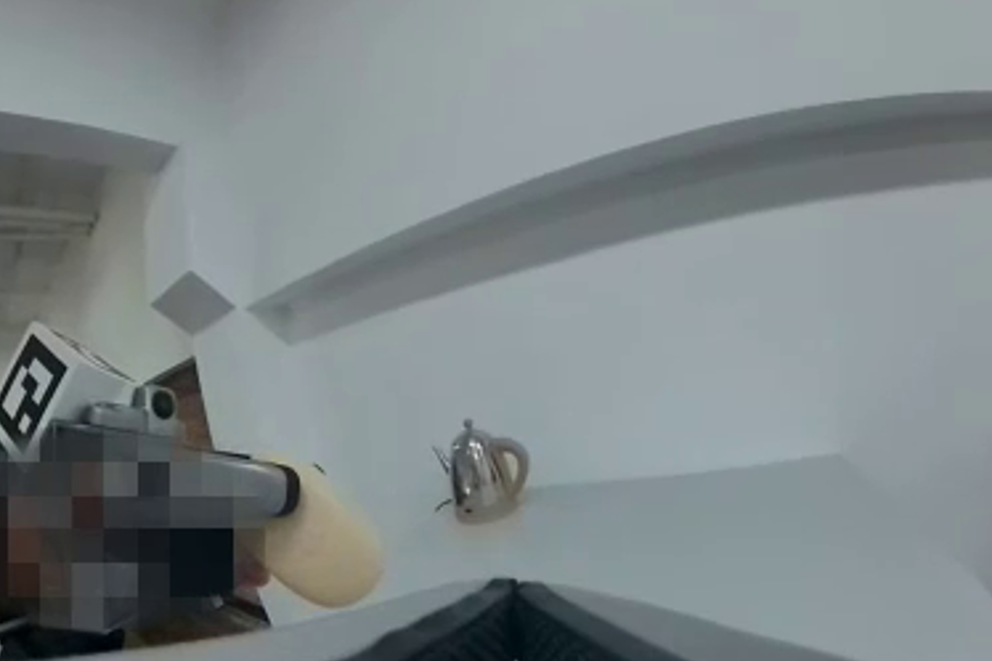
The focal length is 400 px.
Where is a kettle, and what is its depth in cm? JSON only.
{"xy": [484, 489], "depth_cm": 85.9}
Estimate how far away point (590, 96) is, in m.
0.66
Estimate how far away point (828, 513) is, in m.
0.51
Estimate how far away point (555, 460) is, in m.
0.95
